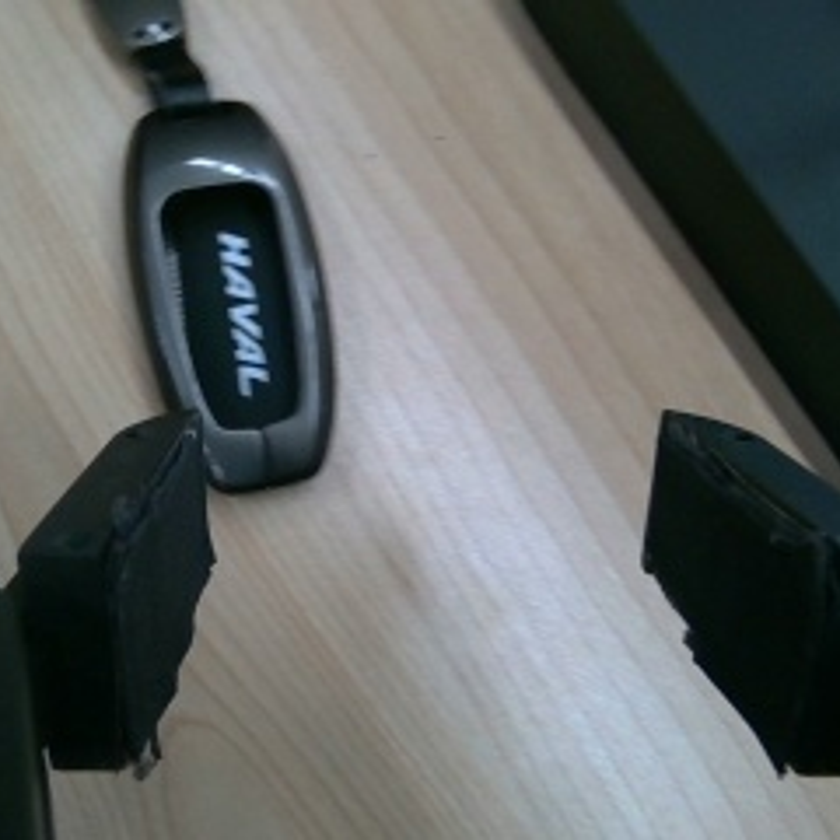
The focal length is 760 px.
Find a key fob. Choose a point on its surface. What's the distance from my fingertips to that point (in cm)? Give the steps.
Where the fingertips would meet: at (423, 463), depth ≈ 11.2 cm
Key fob: at (225, 271), depth ≈ 16.6 cm
Ahead = object depth - fingertip depth = 16.6 - 11.2 = 5.4 cm
Right of the fingertips ≈ -3.9 cm
Down from the fingertips ≈ -3.9 cm
Distance = √(ahead² + right² + down²) = √(5.4² + (-3.9)² + (-3.9)²) = 7.7 cm
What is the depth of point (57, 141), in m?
0.182
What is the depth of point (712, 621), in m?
0.085
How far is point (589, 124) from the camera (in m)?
0.202
